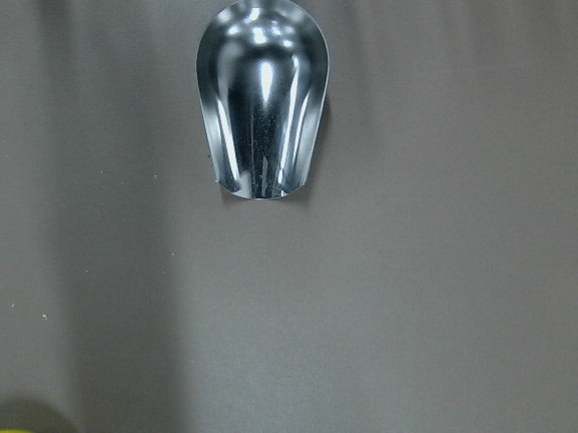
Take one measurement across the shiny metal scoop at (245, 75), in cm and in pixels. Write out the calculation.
Actual size ≈ 9.3 cm
Opposite edges: (197, 75), (327, 75)
Size in the image = 327 − 197 = 130 px
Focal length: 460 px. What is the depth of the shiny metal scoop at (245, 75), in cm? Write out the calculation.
Distance from the camera = focal length × actual size ÷ size in the image = 460 × 9.3 ÷ 130 = 32.9 cm
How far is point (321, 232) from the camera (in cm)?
37.0
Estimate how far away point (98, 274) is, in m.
0.37
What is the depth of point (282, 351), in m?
0.37
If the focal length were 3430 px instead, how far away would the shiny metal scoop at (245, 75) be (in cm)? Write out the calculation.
Distance from the camera = focal length × actual size ÷ size in the image = 3430 × 9.3 ÷ 130 = 245.4 cm
